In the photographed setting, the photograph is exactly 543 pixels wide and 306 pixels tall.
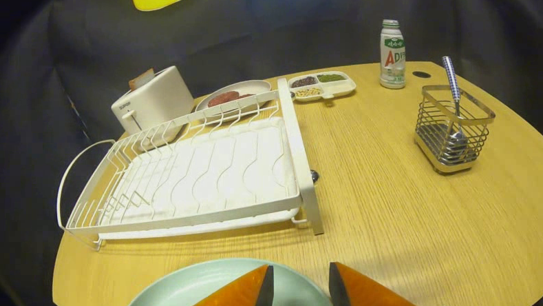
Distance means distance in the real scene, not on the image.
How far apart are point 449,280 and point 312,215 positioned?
155mm

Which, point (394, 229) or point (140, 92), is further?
point (140, 92)

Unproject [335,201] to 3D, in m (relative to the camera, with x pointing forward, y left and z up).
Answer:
(0.246, -0.073, -0.064)

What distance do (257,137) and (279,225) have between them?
8.03 inches

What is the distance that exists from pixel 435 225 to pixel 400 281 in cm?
8.2

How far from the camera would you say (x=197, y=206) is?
0.300 m

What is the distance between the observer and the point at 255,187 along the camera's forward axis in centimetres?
29.9

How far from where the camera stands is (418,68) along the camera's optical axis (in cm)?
54.8

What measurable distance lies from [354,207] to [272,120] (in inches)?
9.80

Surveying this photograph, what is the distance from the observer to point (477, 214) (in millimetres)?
165

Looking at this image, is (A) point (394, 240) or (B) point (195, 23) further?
(B) point (195, 23)

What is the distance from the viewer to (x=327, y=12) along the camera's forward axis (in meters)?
0.631

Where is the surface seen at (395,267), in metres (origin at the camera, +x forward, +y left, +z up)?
(0.160, -0.113, -0.119)

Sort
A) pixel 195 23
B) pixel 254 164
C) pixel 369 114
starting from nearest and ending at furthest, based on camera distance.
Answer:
pixel 254 164, pixel 369 114, pixel 195 23

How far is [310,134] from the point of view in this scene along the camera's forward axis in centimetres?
37.5

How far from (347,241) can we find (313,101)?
1.192 feet

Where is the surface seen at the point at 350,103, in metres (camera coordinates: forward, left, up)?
(0.439, -0.160, 0.123)

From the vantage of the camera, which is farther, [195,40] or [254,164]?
[195,40]

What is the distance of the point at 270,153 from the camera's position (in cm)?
35.3

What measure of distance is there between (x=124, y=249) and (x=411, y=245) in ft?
1.292

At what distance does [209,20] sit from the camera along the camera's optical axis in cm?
62.7

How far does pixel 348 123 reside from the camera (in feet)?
1.236

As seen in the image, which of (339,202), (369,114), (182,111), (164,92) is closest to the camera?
(339,202)
